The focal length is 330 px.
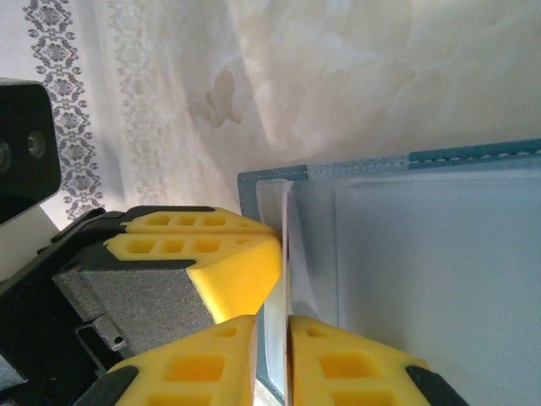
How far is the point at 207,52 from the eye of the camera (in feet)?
0.58

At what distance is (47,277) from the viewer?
4.47 inches

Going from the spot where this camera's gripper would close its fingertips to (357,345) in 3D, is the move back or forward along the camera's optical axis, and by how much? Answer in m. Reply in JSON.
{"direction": "back", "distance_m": 0.021}

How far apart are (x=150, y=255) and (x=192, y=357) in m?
0.05

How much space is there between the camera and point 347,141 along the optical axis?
9.9 centimetres

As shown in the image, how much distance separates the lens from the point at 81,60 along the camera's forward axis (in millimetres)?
617

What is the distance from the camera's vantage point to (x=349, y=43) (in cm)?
9.2

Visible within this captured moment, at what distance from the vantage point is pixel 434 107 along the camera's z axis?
74 millimetres

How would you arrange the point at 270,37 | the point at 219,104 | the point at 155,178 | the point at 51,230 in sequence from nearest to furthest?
the point at 270,37 → the point at 51,230 → the point at 219,104 → the point at 155,178

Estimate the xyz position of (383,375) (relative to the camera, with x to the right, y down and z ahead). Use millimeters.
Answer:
(21, 31, 61)

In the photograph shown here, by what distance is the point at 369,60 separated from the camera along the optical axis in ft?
0.28

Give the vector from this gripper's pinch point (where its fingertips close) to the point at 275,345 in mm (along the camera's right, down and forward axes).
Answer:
(2, 31, 65)

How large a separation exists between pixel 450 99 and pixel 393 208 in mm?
30

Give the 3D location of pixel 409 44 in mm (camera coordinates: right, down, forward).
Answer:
(32, -38, 76)

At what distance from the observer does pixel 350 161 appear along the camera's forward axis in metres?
0.10

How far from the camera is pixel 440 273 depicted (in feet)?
0.26

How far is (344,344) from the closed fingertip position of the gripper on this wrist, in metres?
0.03

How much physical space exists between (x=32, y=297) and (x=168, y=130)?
0.633ft

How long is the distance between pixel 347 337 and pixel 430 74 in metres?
0.06

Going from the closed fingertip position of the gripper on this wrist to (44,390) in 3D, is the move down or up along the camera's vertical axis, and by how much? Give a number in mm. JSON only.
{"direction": "down", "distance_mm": 21}

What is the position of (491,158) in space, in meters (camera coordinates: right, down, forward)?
(0.044, -0.009, 0.065)

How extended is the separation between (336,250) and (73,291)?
90 millimetres

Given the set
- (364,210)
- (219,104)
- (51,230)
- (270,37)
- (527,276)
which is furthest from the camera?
(219,104)

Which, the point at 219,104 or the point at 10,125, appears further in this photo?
the point at 219,104

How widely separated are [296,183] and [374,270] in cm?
4.4

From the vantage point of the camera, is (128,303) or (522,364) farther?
(128,303)

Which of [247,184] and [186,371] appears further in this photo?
[247,184]
